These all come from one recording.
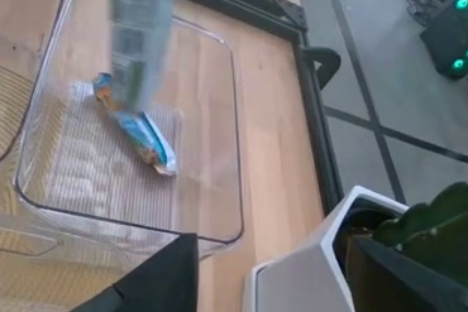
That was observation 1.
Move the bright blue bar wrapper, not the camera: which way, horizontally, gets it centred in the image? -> Right.
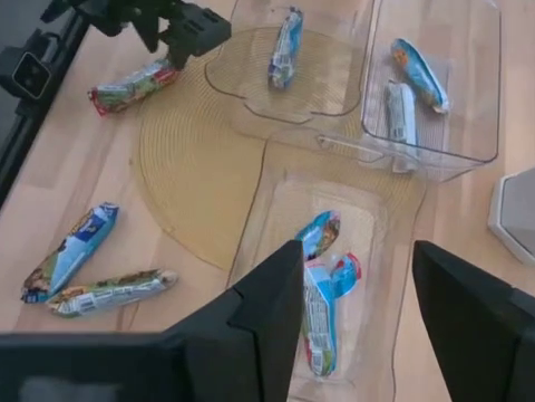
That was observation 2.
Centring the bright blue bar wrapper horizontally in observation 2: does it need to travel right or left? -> Right.
